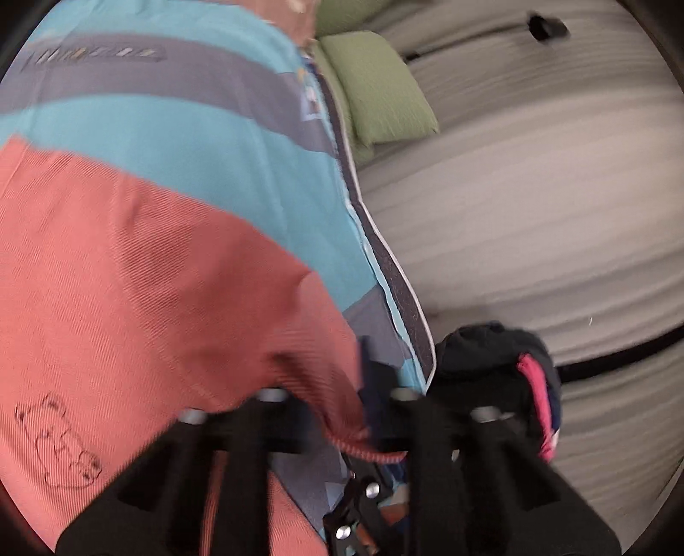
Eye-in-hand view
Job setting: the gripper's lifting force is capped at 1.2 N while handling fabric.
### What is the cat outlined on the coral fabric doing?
The outlined animal on the coral fabric is a bear, not a cat.

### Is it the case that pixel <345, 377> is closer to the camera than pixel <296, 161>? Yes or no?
Yes.

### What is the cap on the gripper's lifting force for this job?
The lifting force is capped at 1.2 N.

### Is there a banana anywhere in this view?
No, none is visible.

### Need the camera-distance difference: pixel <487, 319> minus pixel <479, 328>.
About 30.0 cm.

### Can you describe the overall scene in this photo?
A dark gripper reaches in from the bottom of the view over a coral-coloured ribbed fabric with a small bear drawing on it. Beneath and beyond it is a blue and grey striped fabric, with green cushion-like items near the top. On the right is a wrinkled pale grey covering, with a black item that has a bright pink strip resting near it.

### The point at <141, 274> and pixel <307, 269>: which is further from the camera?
Pixel <307, 269>.

